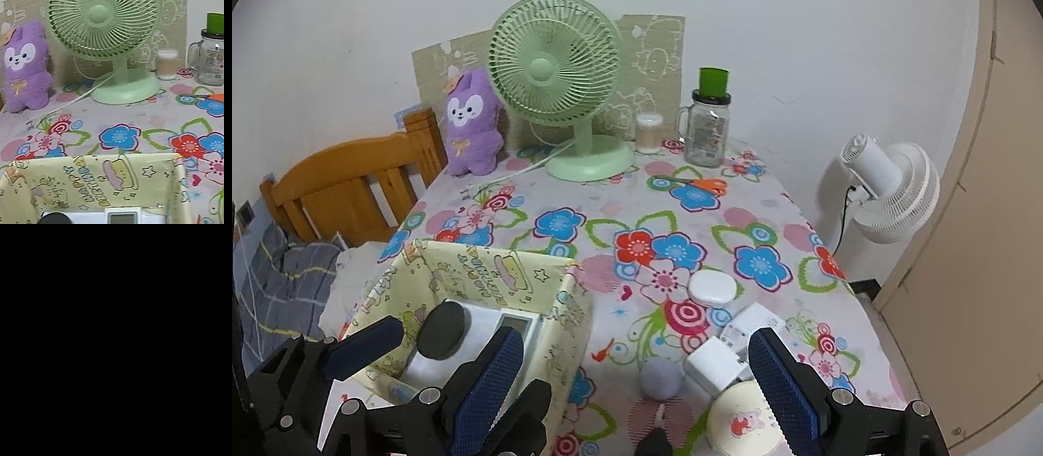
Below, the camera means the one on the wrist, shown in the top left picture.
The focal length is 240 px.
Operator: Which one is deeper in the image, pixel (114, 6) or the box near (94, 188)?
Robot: Pixel (114, 6).
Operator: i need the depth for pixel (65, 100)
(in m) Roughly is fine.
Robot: Around 0.59 m.
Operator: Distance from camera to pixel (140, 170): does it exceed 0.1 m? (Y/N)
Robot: Y.
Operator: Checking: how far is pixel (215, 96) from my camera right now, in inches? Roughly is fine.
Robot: Around 20 in.
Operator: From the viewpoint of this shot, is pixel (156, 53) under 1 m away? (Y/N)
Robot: Y.
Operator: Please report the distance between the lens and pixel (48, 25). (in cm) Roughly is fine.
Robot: Around 44 cm.
